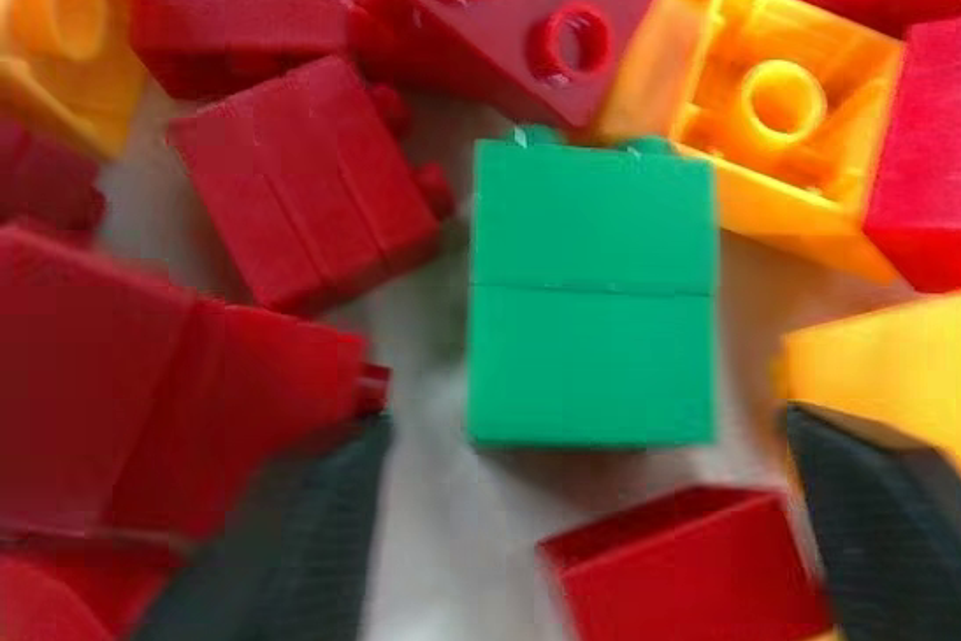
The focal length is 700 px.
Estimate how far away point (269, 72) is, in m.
0.105
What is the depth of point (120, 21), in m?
0.102
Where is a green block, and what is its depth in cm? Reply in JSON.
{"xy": [594, 243], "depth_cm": 9.4}
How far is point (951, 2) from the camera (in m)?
0.106
